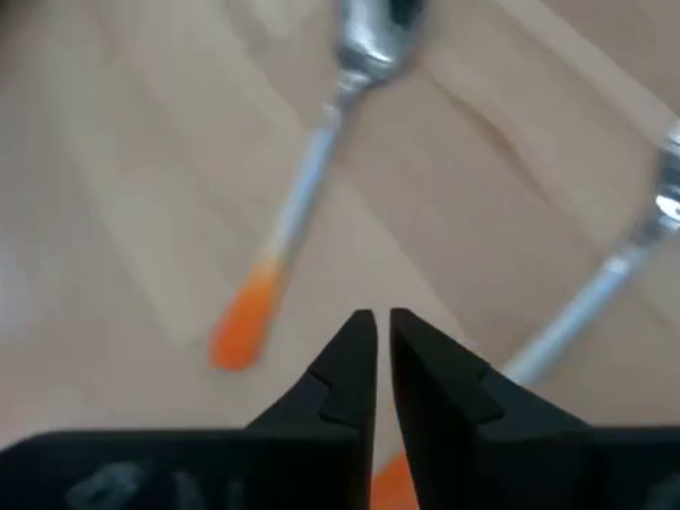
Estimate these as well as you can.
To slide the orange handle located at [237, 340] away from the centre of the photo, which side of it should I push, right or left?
right
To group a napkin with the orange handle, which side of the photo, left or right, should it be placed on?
left
